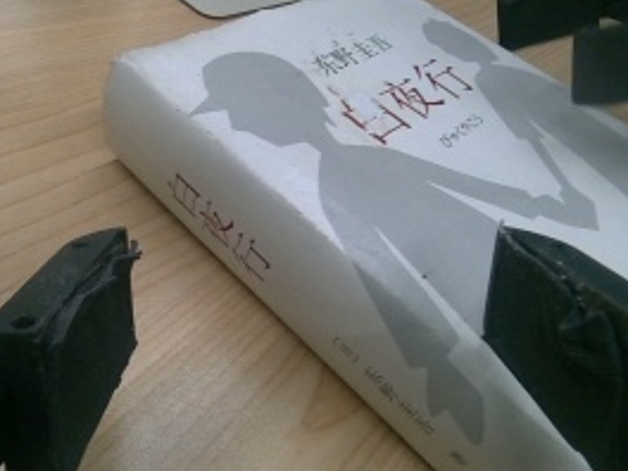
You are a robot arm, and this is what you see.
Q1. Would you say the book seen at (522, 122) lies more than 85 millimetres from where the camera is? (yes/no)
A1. Yes

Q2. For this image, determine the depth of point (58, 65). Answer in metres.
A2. 0.187 metres

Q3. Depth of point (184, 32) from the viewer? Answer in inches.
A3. 9.1 inches

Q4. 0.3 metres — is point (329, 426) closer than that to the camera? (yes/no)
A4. Yes

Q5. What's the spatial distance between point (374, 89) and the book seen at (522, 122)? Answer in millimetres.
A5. 53 millimetres

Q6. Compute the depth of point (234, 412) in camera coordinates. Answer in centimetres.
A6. 12.7 centimetres

